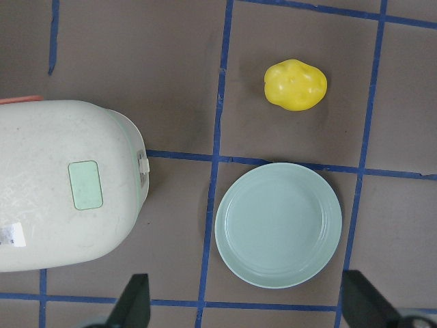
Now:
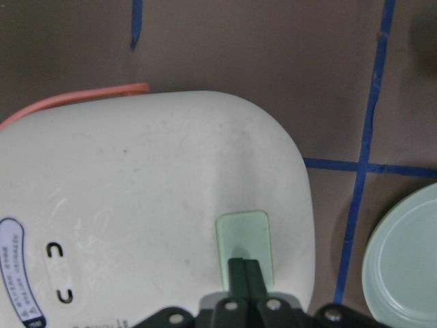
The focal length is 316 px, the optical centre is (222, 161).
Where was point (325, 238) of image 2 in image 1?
[193, 209]
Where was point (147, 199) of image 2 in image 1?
[30, 154]
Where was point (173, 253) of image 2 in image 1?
[44, 184]
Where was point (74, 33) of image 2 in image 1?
[7, 63]
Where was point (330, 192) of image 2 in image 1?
[195, 176]
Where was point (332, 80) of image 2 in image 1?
[190, 99]
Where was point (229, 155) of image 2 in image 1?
[74, 131]
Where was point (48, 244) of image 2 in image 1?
out of view
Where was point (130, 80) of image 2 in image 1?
[48, 96]
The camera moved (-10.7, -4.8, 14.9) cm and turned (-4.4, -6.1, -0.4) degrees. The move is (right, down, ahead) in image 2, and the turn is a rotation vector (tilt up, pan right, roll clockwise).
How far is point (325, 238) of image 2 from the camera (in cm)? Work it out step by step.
Match in image 1: (193, 209)
Lens distortion: small
Corrected for the turn = (193, 209) rotated by (4.4, 6.1, 0.4) degrees = (227, 184)
Parallax in x = 227 - 325 = -98 px
Pixels from centre = 227 - 222 = 5 px
Depth = (focal length × move right - pixels from centre × move ahead) / parallax = (316 × (-10.7) - 5 × 14.9) / (-98) = (-3381.2 - 74.5) / (-98) = -3455.7 / (-98) = 35.3 cm
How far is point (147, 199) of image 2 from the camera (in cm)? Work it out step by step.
Match in image 1: (30, 154)
Lens distortion: small
Corrected for the turn = (30, 154) rotated by (4.4, 6.1, 0.4) degrees = (73, 130)
Parallax in x = 73 - 147 = -74 px
Pixels from centre = 73 - 222 = -149 px
Depth = (focal length × move right - pixels from centre × move ahead) / parallax = (316 × (-10.7) - (-149) × 14.9) / (-74) = (-3381.2 - (-2220.1)) / (-74) = -1161.1 / (-74) = 15.7 cm
